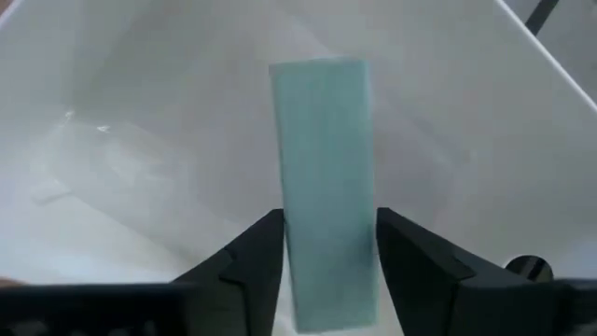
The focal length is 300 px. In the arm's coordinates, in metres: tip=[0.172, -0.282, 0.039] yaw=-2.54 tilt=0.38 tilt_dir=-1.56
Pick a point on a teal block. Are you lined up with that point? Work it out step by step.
Teal block: at (322, 140)
Spot straight below the gripper: (333, 219)
Error right in the picture ~ -0.007 m
Error up in the picture ~ 0.028 m
Picture right, in the arm's axes = (cos(yaw), sin(yaw)) = (cos(-2.54), sin(-2.54)) = (-0.824, -0.566)
Picture up, in the arm's axes = (-sin(yaw), cos(yaw)) = (0.566, -0.824)
Move = error right * picture right + error up * picture up = -0.007 * (-0.824, -0.566) + 0.028 * (0.566, -0.824) = (0.022, -0.019) m
Target = tip + move = (0.172, -0.282) + (0.022, -0.019) = (0.194, -0.301) m
Distance to move = sqrt(0.022**2 + (-0.019)**2) = 0.029 m
Lined up (within 0.02 m)? 0.029 >= 0.02, so no
